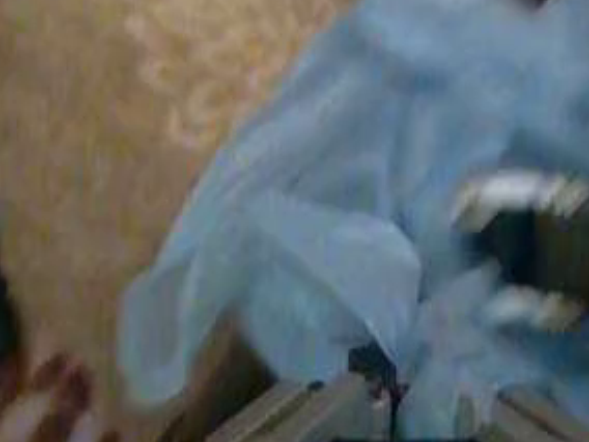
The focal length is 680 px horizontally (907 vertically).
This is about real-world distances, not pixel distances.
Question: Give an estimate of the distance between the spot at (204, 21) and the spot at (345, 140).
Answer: 500 millimeters

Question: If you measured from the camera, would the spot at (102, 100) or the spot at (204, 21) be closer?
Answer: the spot at (102, 100)

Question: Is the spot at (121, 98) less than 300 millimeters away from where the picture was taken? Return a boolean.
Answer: false

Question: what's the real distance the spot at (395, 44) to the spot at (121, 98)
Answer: 397 millimeters

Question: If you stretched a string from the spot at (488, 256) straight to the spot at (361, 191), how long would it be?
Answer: 52 millimeters

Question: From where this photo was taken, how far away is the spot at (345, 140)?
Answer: 256 millimeters

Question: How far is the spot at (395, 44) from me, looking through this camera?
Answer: 266 millimeters

